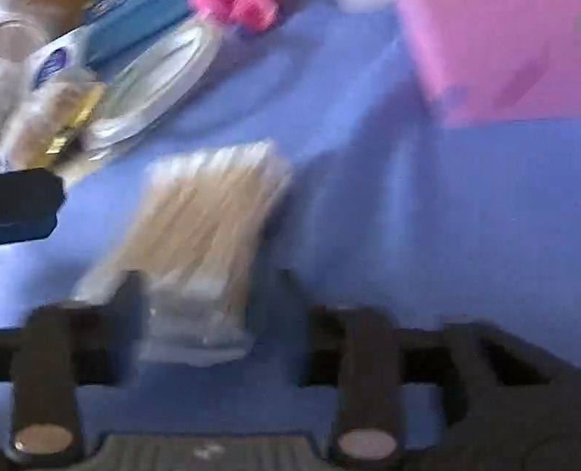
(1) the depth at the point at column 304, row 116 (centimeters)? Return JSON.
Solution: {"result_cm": 24.2}
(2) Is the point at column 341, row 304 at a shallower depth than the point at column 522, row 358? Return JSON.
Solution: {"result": false}
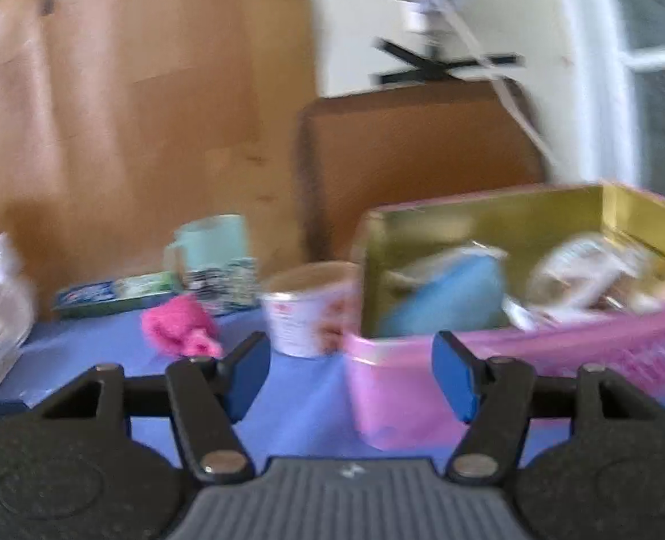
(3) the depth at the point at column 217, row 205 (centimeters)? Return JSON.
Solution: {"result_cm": 57.7}
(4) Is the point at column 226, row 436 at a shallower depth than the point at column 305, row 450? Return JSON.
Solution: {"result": true}
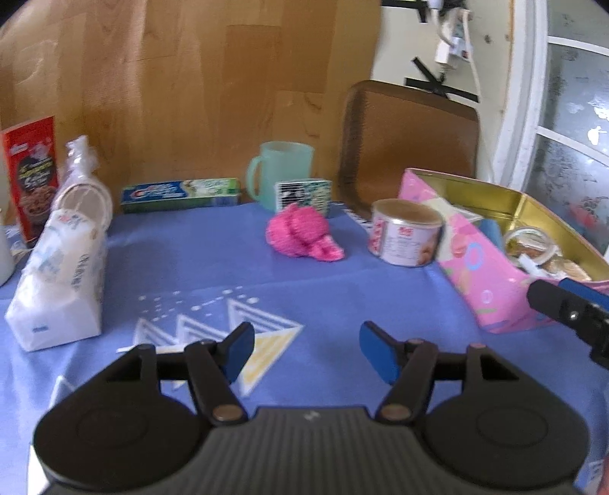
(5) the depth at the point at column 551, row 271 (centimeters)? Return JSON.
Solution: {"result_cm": 30.2}
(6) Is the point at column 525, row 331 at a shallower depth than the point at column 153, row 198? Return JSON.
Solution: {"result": true}
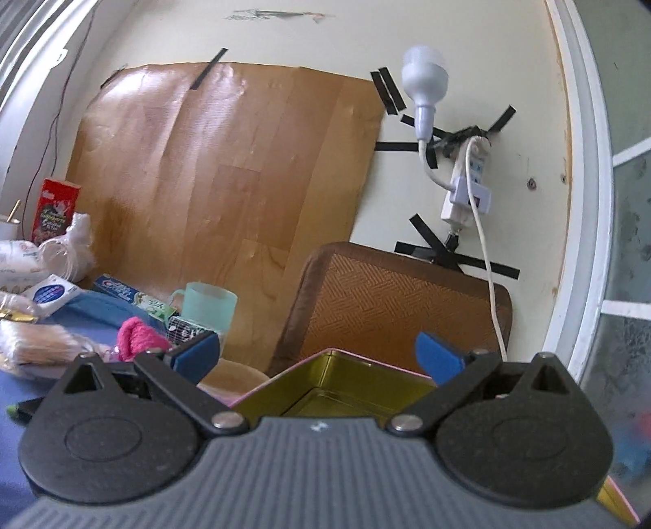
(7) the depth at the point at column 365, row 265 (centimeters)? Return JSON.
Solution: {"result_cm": 45.7}
